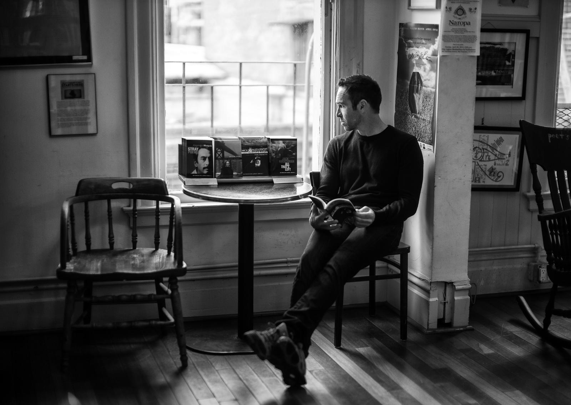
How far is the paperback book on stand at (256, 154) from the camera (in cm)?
337.1
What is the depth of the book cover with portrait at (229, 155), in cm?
331.8
